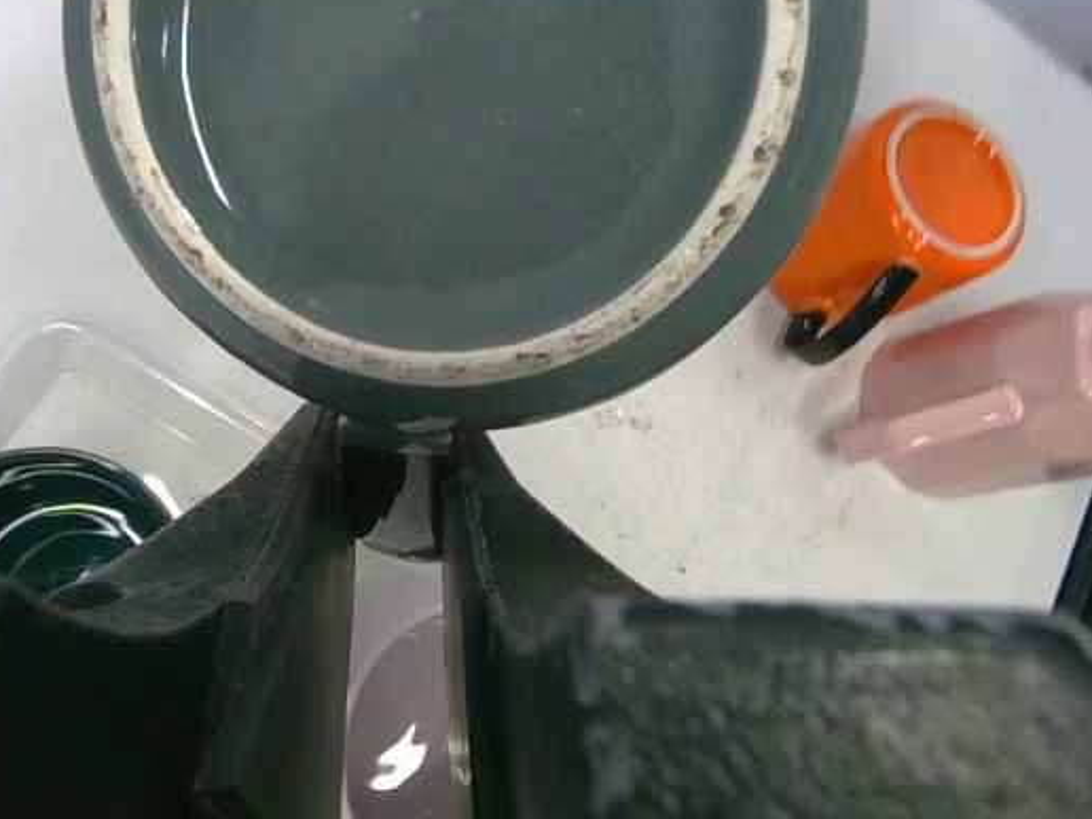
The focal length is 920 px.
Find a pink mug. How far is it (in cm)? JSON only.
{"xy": [1040, 390], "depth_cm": 36.0}
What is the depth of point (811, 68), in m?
0.084
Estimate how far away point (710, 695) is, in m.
0.031
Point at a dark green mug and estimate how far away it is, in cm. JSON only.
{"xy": [37, 513], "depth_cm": 28.7}
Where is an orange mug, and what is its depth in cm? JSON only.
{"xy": [915, 227], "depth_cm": 37.7}
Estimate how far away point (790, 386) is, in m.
0.441
